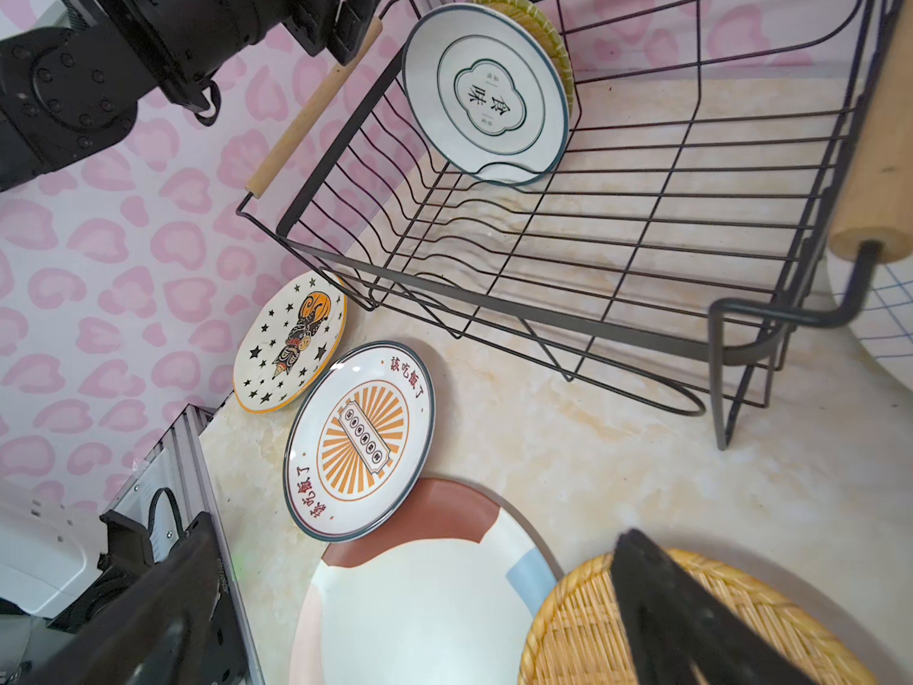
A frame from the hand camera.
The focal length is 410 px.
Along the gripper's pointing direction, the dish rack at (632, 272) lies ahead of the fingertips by 27 cm.
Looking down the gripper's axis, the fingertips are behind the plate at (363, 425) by 29 cm.
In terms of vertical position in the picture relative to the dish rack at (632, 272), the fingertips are further down.
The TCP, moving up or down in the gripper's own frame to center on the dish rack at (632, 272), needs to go 3 cm down.
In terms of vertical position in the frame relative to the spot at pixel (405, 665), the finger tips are further up.
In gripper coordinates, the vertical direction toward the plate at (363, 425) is down.
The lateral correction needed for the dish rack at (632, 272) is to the right.
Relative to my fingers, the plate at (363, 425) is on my left.
